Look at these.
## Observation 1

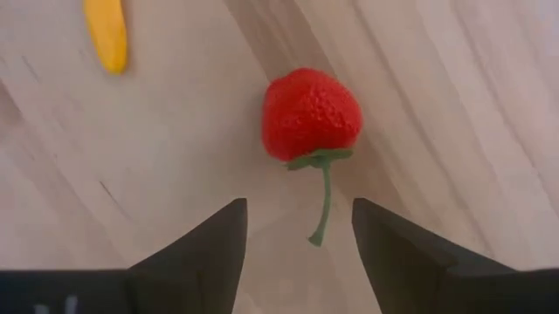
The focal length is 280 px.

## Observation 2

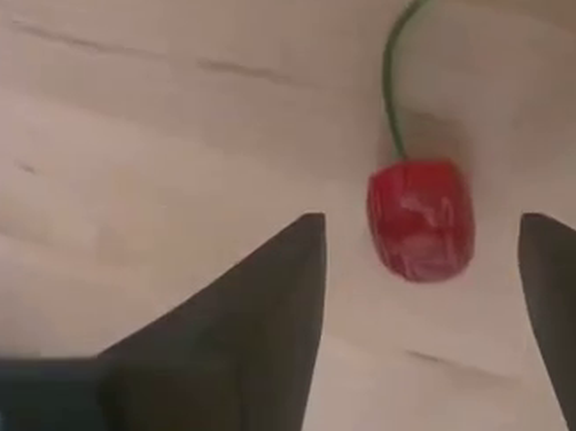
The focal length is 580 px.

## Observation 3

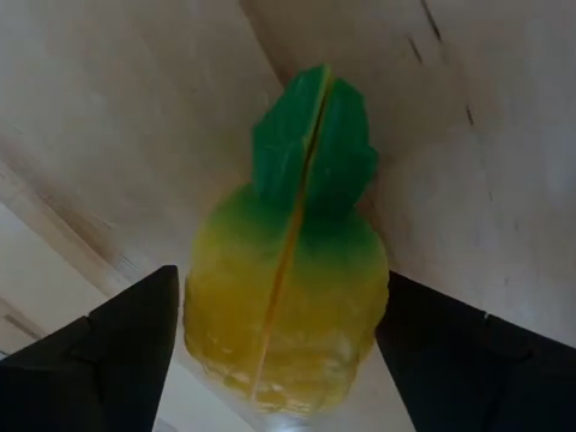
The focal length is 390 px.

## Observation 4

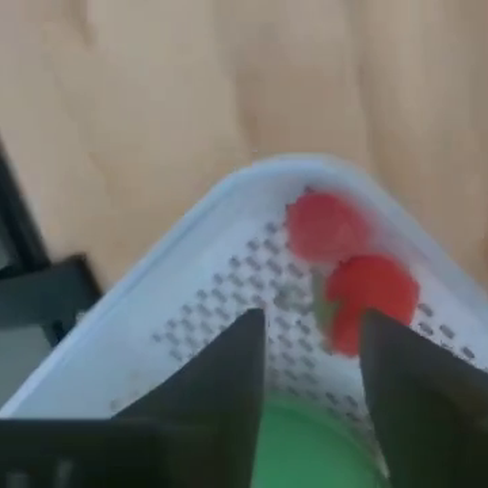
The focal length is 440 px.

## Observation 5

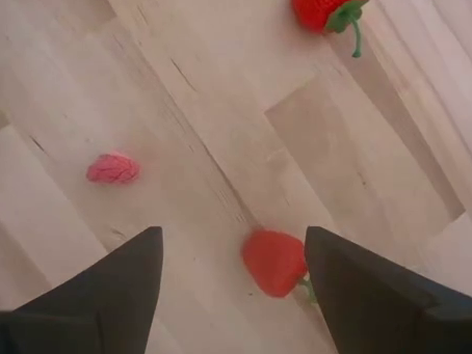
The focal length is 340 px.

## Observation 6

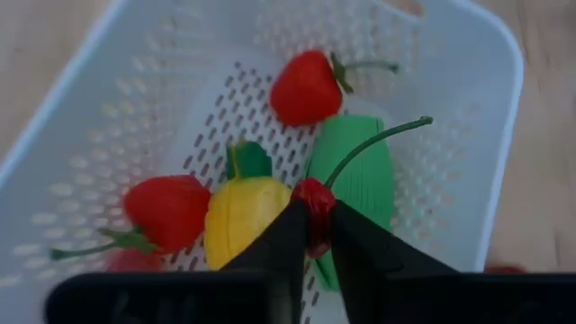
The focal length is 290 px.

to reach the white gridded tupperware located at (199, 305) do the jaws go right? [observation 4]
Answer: No.
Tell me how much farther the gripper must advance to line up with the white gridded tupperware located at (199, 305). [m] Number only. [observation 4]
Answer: 0.078
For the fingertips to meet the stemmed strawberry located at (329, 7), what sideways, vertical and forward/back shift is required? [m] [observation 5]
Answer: 0.063 to the right, 0.083 up, 0.131 forward
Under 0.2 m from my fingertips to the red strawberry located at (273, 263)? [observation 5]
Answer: Yes.
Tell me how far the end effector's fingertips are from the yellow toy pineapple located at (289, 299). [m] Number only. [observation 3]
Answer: 0.032
